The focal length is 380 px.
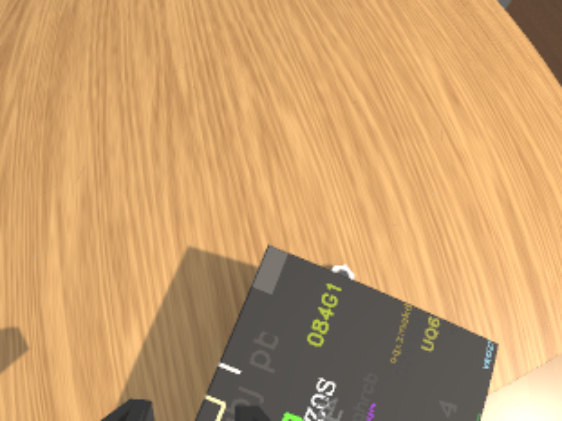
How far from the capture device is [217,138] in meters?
0.232

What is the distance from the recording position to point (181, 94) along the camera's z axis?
0.800 ft

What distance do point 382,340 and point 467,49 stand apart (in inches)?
12.10

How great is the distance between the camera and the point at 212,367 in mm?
174

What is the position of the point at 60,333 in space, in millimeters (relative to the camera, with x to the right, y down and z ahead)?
(-114, 60, 168)

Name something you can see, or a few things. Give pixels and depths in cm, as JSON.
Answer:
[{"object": "box", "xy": [340, 407], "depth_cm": 14.2}]

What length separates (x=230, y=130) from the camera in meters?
0.236

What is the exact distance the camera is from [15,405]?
0.478ft

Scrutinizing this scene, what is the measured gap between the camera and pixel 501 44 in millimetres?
350

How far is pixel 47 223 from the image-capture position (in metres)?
0.192

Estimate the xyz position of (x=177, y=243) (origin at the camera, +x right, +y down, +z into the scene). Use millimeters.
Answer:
(-55, 17, 199)

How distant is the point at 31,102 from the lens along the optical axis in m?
0.229
